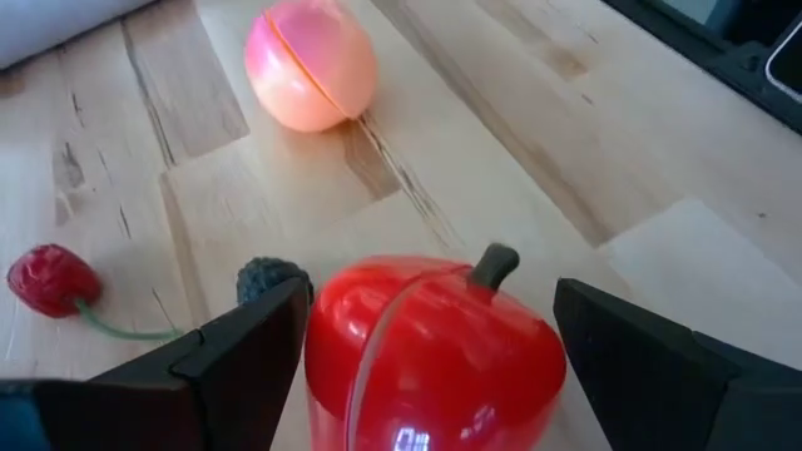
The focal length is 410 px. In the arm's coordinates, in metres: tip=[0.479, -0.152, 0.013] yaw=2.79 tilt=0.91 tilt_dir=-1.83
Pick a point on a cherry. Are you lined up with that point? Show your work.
Cherry: at (44, 278)
Where the gripper would land, going straight down: (441, 299)
Offset right in the picture ~ -0.131 m
Offset up in the picture ~ 0.016 m
Picture right, in the arm's axes = (cos(yaw), sin(yaw)) = (cos(2.79), sin(2.79)) = (-0.939, 0.344)
Picture up, in the arm's axes = (-sin(yaw), cos(yaw)) = (-0.344, -0.939)
Move = offset right * picture right + offset up * picture up = -0.131 * (-0.939, 0.344) + 0.016 * (-0.344, -0.939) = (0.118, -0.060) m
New position = tip + move = (0.479, -0.152) + (0.118, -0.060) = (0.597, -0.212) m
Distance to move = sqrt(0.118**2 + (-0.060)**2) = 0.132 m
Lined up (within 0.02 m)? 0.132 >= 0.02, so no
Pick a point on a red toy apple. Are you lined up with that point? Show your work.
Red toy apple: at (426, 351)
Where the gripper would land, going straight down: (441, 299)
Offset right in the picture ~ -0.002 m
Offset up in the picture ~ -0.020 m
Picture right, in the arm's axes = (cos(yaw), sin(yaw)) = (cos(2.79), sin(2.79)) = (-0.939, 0.344)
Picture up, in the arm's axes = (-sin(yaw), cos(yaw)) = (-0.344, -0.939)
Move = offset right * picture right + offset up * picture up = -0.002 * (-0.939, 0.344) + (-0.020) * (-0.344, -0.939) = (0.009, 0.018) m
New position = tip + move = (0.479, -0.152) + (0.009, 0.018) = (0.488, -0.134) m
Distance to move = sqrt(0.009**2 + 0.018**2) = 0.02012 m
Lined up (within 0.02 m)? 0.02012 >= 0.02, so no
